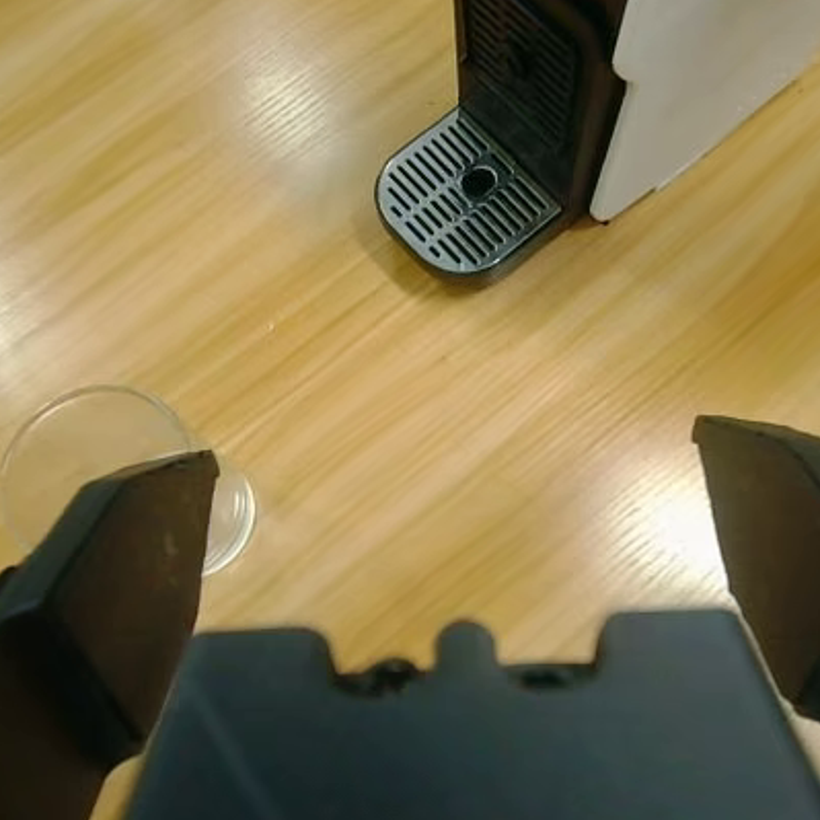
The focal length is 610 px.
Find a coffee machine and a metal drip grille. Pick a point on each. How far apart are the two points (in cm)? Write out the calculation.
Coffee machine: pixel (603, 72), depth ≈ 23.9 cm
Metal drip grille: pixel (457, 200), depth ≈ 31.9 cm
Gap in the image plane ≈ 5.8 cm
Depth gap = 31.9 - 23.9 = 8.0 cm
Straight-line distance = √(gap in the image plane² + depth gap²) = √(5.8² + 8.0²) = 9.9 cm
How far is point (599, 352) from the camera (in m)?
0.33
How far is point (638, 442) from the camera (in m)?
0.32
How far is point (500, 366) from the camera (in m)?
0.33
